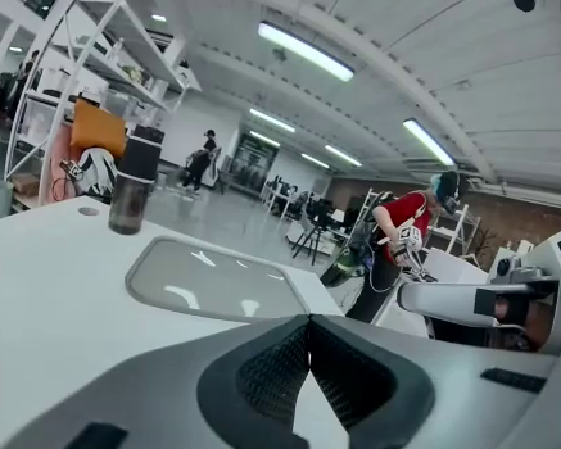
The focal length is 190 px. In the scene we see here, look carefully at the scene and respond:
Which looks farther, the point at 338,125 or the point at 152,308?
the point at 338,125

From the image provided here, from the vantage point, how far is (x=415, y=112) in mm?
2195

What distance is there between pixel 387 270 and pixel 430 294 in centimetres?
100.9

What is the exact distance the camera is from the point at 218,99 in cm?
462.6

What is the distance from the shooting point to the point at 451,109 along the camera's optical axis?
5.565 feet

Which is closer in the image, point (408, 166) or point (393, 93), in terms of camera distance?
point (393, 93)

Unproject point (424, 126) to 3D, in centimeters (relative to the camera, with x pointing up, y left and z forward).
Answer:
(159.9, -227.3, 237.8)

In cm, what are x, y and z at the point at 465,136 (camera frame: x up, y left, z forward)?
(128.8, -264.2, 189.1)

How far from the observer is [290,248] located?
3.545 metres

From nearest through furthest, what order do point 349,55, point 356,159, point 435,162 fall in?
point 349,55, point 435,162, point 356,159

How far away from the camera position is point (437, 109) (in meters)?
1.749

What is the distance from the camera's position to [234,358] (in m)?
0.072

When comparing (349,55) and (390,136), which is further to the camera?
(390,136)

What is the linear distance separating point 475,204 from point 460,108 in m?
2.009

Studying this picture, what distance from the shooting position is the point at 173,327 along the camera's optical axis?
0.827 feet

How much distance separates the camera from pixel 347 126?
352.6 centimetres

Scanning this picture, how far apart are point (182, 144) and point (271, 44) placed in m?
3.709

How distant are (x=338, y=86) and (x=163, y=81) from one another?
9.102 feet

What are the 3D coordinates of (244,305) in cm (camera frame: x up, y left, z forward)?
(-15.7, 7.2, 36.3)

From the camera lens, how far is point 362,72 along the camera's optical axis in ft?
6.614

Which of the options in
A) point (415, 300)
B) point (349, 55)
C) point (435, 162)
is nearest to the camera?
point (415, 300)

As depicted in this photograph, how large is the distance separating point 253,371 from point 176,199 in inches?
161.20

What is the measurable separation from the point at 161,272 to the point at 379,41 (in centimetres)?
260.9
